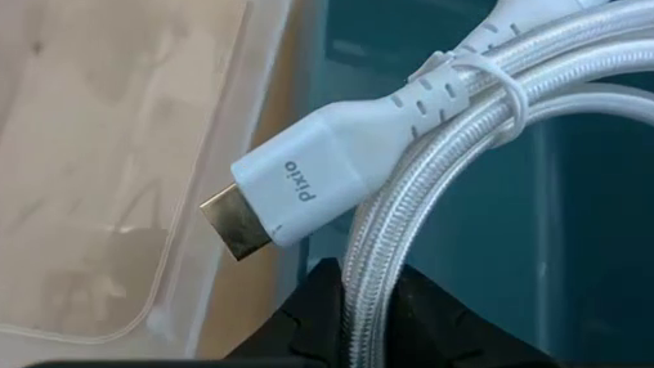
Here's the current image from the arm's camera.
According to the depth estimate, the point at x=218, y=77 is 18.3 cm from the camera.
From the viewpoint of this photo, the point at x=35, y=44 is 15.8 cm away.
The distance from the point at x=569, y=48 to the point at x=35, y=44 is 17.9 cm.
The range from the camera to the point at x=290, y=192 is 8.4 cm.
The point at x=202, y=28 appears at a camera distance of 18.5 cm.
